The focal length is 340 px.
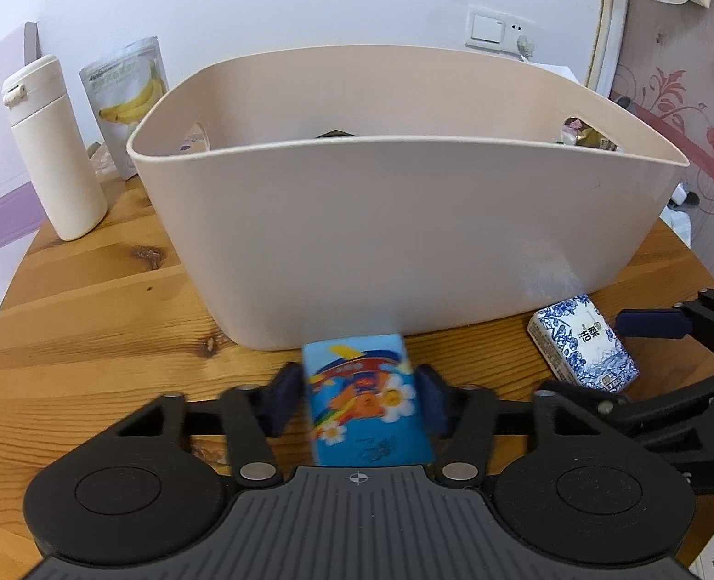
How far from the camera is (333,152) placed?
0.083 m

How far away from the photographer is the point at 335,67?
9.03 inches

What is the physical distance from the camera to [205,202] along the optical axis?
3.58 inches

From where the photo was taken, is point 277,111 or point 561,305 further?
point 277,111

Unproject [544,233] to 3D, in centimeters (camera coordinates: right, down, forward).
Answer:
(7.6, -2.3, 12.3)

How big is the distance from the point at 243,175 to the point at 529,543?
0.104 m

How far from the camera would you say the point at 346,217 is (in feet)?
0.336

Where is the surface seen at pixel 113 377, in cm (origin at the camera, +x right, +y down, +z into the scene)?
(-14.4, 5.2, 16.1)

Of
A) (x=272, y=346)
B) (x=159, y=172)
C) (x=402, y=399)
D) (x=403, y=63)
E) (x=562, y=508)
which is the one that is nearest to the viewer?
(x=562, y=508)

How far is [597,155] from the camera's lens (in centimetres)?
9.2

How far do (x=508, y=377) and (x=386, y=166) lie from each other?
0.438ft

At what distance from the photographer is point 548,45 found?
53.1cm

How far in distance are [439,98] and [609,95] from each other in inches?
28.42

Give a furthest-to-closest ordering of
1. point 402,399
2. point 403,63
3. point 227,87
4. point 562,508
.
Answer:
1. point 403,63
2. point 227,87
3. point 402,399
4. point 562,508

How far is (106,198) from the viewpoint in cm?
29.5

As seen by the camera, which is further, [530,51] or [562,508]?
[530,51]

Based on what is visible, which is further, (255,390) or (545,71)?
(545,71)

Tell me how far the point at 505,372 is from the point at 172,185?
0.569 feet

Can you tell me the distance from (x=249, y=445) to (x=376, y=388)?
7.2 cm

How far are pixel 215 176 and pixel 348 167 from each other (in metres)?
0.036

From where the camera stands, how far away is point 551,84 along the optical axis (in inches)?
9.05

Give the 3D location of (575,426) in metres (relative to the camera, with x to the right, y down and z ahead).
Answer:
(0.059, 0.037, 0.073)

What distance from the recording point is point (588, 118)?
0.207m
